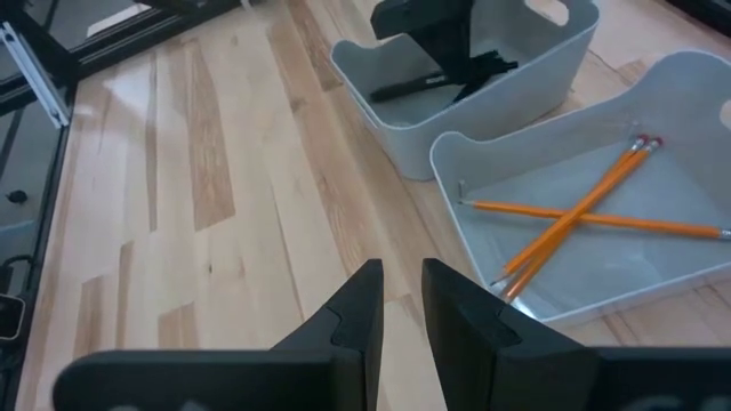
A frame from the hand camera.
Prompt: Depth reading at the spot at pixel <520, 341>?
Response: 6.0 cm

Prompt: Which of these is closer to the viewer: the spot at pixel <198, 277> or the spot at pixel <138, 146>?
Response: the spot at pixel <198, 277>

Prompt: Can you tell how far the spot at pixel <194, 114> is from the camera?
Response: 47.9 cm

